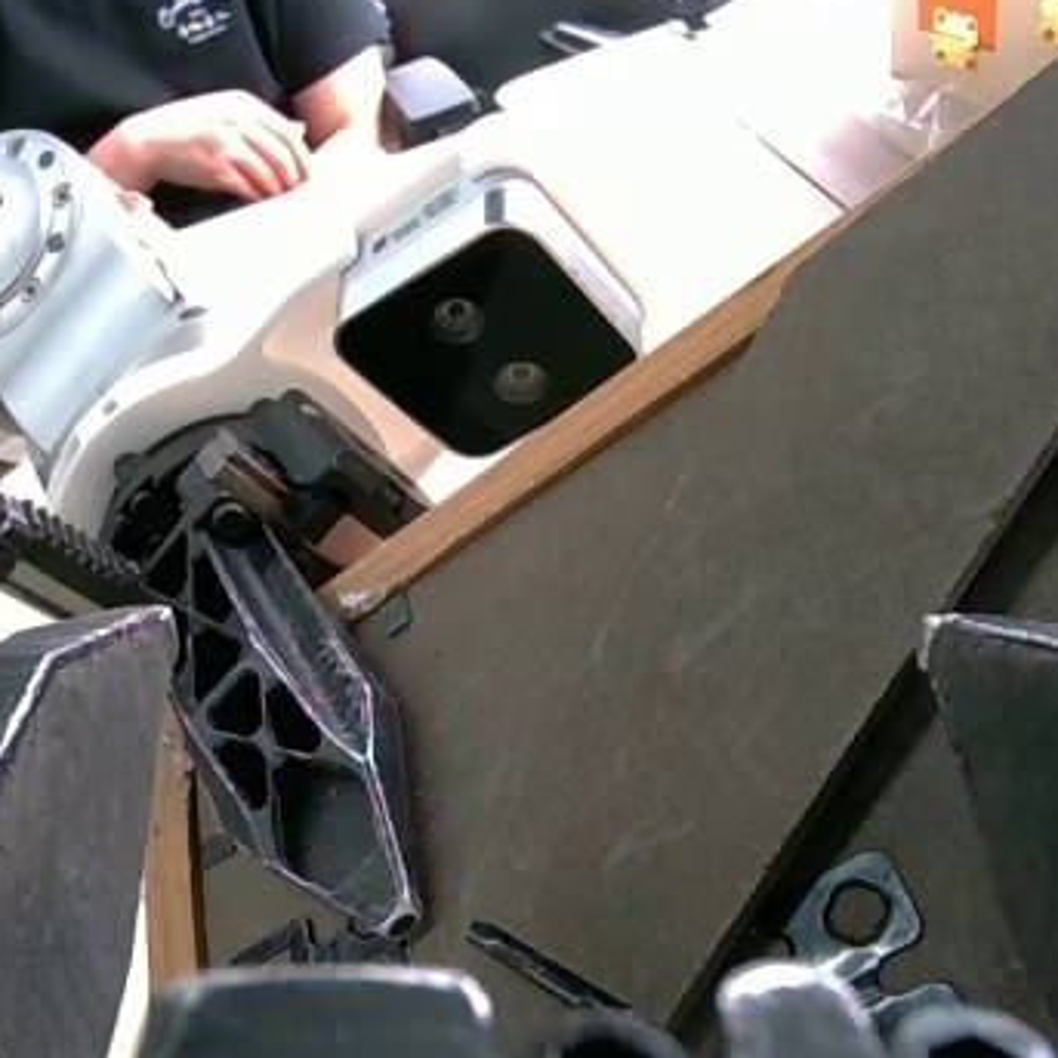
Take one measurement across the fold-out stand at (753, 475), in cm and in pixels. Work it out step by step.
Actual span ≈ 13.0 cm
Edges: (447, 931), (1003, 105)
Span in pixels = √((1003 - 447)² + (931 - 105)²) = 996 px
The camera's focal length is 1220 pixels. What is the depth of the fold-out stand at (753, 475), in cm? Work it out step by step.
Depth = focal length × actual span / span in pixels = 1220 × 13.0 / 996 = 15.9 cm
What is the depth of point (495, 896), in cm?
14.5
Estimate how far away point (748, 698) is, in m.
0.14
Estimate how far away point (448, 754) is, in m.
0.16
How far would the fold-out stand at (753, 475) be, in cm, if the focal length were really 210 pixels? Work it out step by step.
Depth = focal length × actual span / span in pixels = 210 × 13.0 / 996 = 2.7 cm
